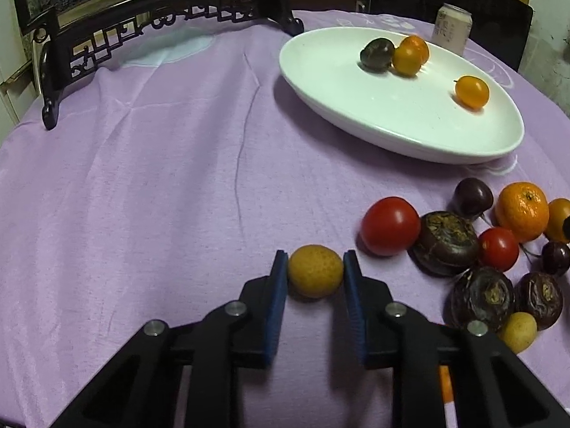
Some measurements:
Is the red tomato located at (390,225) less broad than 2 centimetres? no
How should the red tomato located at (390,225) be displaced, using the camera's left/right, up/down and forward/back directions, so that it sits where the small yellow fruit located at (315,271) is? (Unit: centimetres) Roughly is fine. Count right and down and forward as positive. (-4, +2, -2)
